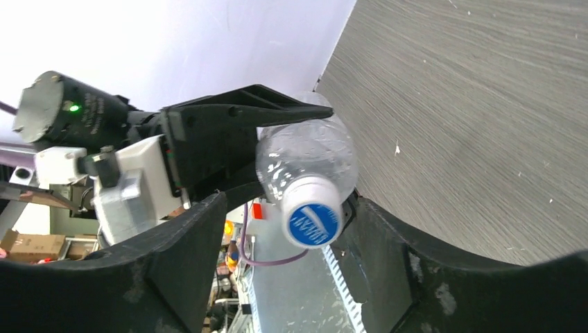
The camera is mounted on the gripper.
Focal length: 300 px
**Question:** To pick up the cap at column 311, row 200, how wide is it across, in cm?
**Answer:** 2.9

**Question:** i need the depth for the wider bottle
I need it in cm.
**Answer:** 18.3

**Question:** Estimate the distance that separates the cap at column 311, row 200 and the wider bottle at column 307, row 159. I need it in cm.
**Answer:** 4.6

